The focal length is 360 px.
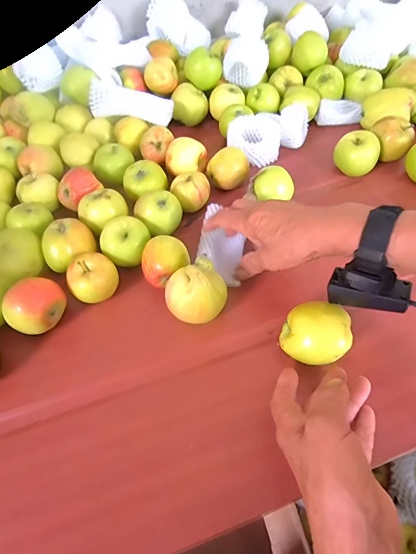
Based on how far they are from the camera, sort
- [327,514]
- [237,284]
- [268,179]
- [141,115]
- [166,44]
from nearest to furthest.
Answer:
[327,514], [237,284], [268,179], [141,115], [166,44]

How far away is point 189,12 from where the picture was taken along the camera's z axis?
66.2 cm

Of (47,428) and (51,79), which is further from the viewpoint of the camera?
(51,79)

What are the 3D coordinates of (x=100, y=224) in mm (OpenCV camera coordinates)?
(-137, -67, 457)

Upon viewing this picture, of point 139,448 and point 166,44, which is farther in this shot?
point 166,44

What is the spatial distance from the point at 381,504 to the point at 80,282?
33.3 cm

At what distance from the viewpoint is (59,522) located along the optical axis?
30.8cm

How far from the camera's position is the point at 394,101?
0.553 meters

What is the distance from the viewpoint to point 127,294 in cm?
44.3

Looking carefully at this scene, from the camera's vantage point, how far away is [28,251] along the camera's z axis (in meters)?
0.428

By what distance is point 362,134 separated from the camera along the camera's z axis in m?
0.509

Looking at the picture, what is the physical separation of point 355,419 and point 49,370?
31.6 centimetres

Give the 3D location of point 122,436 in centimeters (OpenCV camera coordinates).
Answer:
(-8.5, 15.9, 35.6)

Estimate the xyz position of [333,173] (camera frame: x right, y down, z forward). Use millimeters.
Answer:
(191, -158, 547)

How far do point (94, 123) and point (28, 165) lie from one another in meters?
0.132

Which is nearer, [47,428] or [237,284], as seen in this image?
[47,428]

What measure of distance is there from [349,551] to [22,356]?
1.161ft

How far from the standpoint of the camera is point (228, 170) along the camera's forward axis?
1.649ft

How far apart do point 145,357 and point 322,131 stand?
18.84 inches

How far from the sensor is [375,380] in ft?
1.149

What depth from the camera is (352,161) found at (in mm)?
516

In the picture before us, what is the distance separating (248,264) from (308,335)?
0.355ft

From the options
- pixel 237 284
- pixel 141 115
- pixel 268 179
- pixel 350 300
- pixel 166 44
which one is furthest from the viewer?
pixel 166 44
